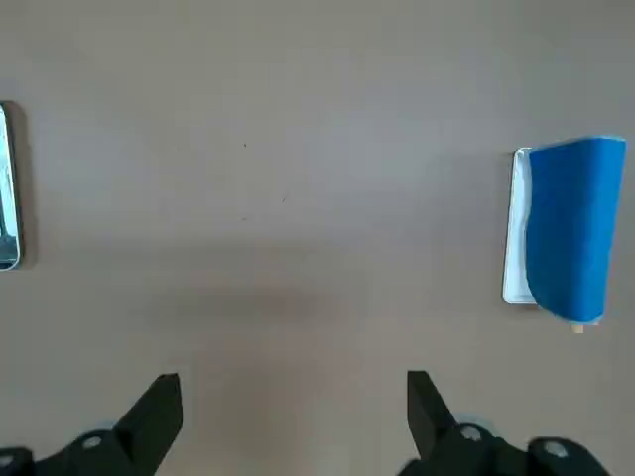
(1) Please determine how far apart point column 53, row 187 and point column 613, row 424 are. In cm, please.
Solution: ~97.8 cm
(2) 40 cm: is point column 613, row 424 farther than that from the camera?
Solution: yes
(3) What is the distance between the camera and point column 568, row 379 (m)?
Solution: It's about 0.616 m away.
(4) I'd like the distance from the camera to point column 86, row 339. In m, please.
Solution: That's 0.630 m.
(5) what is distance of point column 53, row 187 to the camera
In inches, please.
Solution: That's 23.6 in.
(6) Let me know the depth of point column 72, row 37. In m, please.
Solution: 0.571 m or so.
